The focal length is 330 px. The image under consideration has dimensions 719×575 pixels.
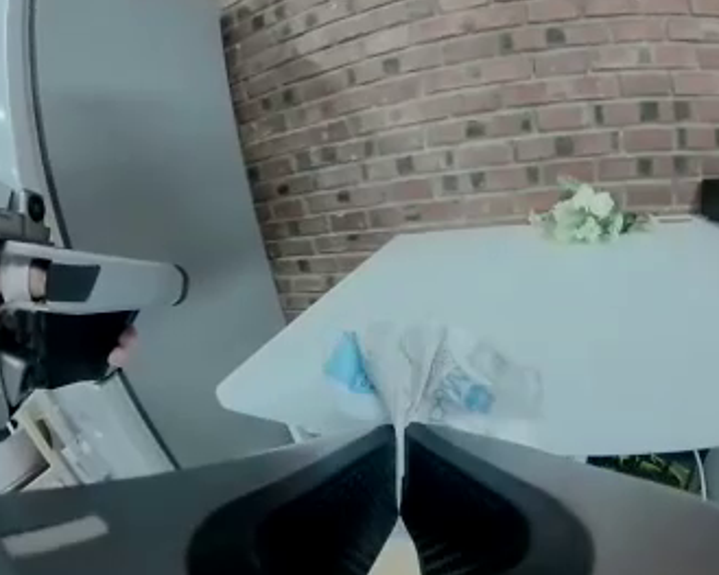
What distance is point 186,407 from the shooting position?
68.6cm

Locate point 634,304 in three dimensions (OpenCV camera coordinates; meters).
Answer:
(0.316, 0.025, 0.303)

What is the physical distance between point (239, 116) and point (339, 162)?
362 millimetres

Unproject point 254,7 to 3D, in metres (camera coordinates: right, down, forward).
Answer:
(-0.316, -0.760, 0.729)

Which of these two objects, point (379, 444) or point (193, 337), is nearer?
point (379, 444)

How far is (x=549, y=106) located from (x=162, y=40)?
0.87m

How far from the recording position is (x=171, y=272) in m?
0.19

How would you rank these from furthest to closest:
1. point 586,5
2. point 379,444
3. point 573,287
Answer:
1. point 586,5
2. point 573,287
3. point 379,444

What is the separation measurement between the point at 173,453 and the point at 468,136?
3.086 feet

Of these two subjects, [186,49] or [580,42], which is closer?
[580,42]

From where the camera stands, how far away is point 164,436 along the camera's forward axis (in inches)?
24.68

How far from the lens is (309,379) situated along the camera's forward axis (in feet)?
1.07

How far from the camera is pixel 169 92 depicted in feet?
2.07

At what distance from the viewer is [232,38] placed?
0.79m

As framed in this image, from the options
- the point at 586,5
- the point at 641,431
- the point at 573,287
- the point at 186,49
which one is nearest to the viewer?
the point at 641,431

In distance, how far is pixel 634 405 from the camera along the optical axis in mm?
191

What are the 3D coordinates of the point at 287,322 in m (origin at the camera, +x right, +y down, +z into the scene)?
(-0.248, 0.120, 1.135)

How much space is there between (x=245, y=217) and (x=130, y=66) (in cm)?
45.8

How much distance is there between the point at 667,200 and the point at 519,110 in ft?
1.29

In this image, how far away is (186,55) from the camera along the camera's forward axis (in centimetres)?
65.6

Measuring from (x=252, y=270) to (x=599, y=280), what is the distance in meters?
0.81

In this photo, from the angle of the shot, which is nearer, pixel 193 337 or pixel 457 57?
pixel 457 57

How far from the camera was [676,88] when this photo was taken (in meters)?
0.42
